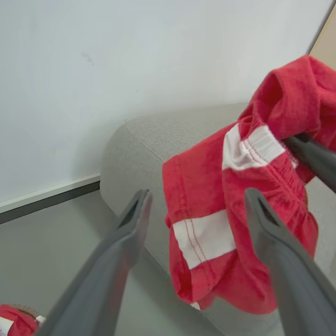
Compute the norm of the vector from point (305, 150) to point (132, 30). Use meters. 0.584 meters
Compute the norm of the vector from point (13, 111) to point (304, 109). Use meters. 0.574 meters
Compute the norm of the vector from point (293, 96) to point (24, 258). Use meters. 0.707 meters
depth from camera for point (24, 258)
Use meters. 0.605 meters
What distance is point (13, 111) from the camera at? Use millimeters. 520 millimeters
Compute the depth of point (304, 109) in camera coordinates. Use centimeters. 13.0 centimeters
